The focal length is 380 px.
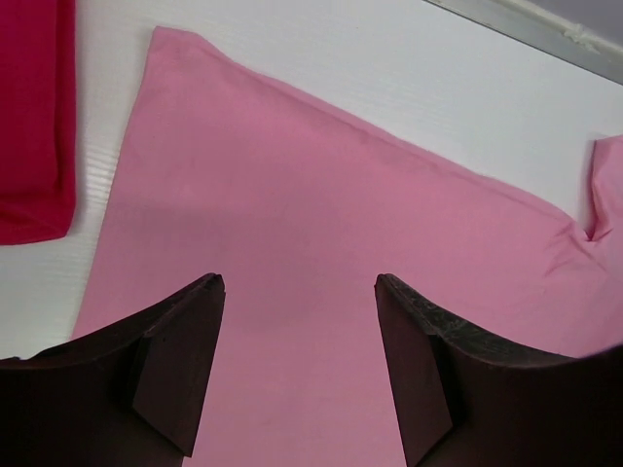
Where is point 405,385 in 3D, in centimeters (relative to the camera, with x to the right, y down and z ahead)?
(2.6, 4.1, 10.7)

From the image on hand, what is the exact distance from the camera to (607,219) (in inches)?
14.10

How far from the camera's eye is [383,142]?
0.283m

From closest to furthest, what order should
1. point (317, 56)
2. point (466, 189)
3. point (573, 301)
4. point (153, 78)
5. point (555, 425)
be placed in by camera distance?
point (555, 425) → point (153, 78) → point (317, 56) → point (466, 189) → point (573, 301)

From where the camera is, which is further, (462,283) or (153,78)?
(462,283)

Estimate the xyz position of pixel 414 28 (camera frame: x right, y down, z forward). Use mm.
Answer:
(74, -157, 281)

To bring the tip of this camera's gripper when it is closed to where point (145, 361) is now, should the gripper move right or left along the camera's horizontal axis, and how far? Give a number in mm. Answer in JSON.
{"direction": "left", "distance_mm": 31}

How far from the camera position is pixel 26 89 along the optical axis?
0.195m

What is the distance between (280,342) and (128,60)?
8.38 inches

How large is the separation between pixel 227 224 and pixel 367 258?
0.109 meters

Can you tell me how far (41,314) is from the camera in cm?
23.4

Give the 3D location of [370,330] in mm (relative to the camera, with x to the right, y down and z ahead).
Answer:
(45, 73, 305)

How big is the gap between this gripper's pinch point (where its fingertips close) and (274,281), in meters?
0.130

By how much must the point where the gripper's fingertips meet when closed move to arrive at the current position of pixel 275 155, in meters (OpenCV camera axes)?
(-0.021, -0.074, 0.114)

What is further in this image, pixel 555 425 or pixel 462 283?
pixel 462 283

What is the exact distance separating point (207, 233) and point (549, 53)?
319 mm

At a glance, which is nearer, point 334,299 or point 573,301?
point 334,299

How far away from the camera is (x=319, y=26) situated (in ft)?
0.856

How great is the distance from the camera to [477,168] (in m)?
0.314

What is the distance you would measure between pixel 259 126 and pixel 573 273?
321mm

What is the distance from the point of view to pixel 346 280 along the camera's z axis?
293 mm

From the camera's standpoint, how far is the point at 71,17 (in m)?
0.210

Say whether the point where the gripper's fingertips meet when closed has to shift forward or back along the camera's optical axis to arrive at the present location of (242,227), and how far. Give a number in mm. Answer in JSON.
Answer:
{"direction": "forward", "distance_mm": 116}

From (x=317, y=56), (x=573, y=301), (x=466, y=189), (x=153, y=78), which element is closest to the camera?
(x=153, y=78)

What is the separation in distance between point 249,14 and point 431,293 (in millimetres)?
248

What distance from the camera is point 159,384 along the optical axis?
0.089 m

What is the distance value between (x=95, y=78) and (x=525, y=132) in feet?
1.075
